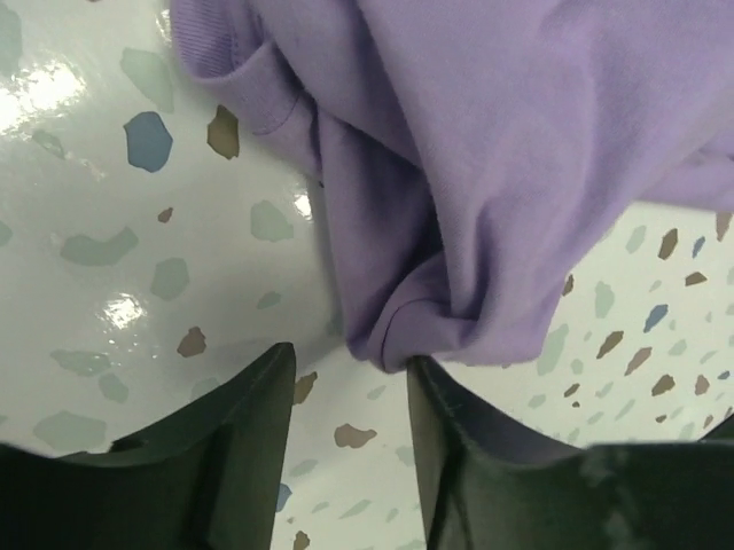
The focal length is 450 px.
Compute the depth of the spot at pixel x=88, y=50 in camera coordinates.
0.109 m
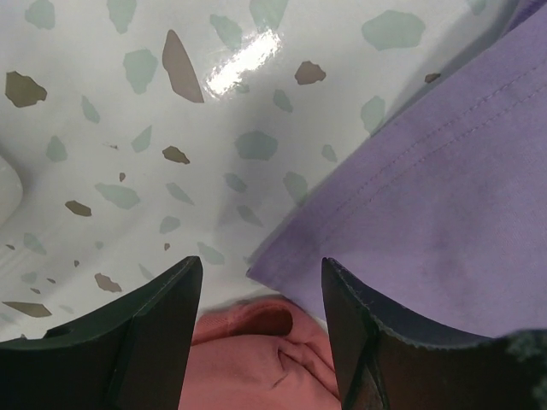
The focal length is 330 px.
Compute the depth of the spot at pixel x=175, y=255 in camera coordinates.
0.176 m
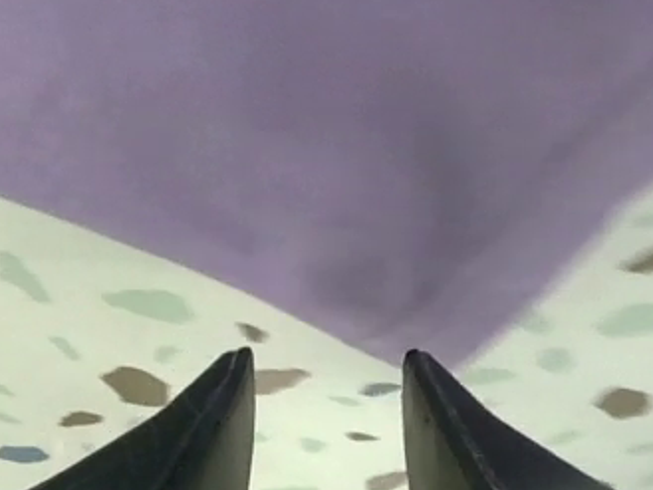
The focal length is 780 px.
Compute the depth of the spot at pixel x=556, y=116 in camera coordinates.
0.141 m
